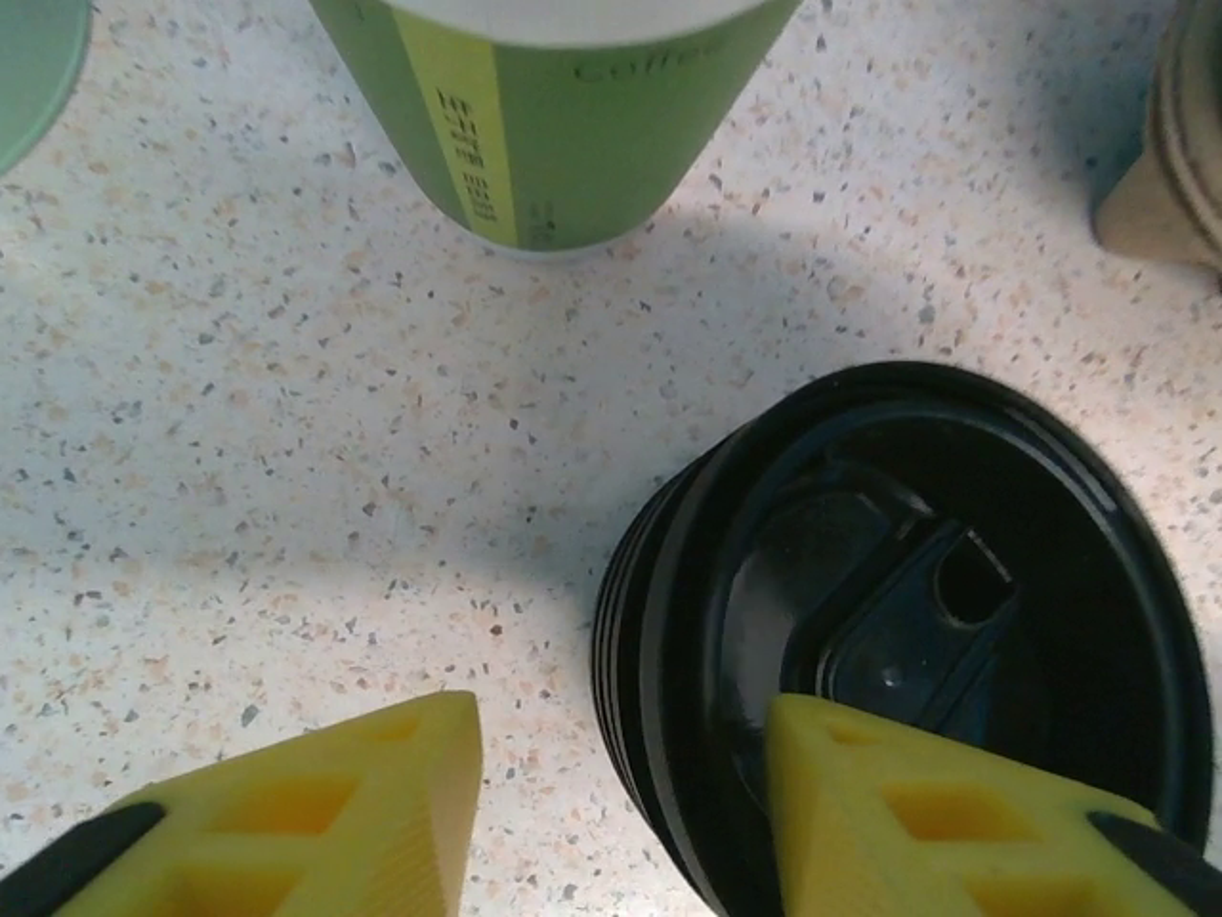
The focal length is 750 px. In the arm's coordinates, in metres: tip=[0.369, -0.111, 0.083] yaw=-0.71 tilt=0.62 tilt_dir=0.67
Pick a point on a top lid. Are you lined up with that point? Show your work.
Top lid: pixel (955, 612)
Spot straight below the gripper: (620, 730)
Offset right in the picture ≈ 0.059 m
Offset up in the picture ≈ 0.013 m
Picture right, in the arm's axes = (cos(yaw), sin(yaw)) = (cos(-0.71), sin(-0.71)) = (0.758, -0.652)
Picture up, in the arm's axes = (-sin(yaw), cos(yaw)) = (0.652, 0.758)
Move = offset right × picture right + offset up × picture up = 0.059 × (0.758, -0.652) + 0.013 × (0.652, 0.758) = (0.053, -0.029) m
Target = tip + move = (0.369, -0.111) + (0.053, -0.029) = (0.422, -0.140) m
Length of the move = √(0.053² + (-0.029)²) = 0.060 m
Lined up (within 0.02 m)? 0.060 ≥ 0.02, so no
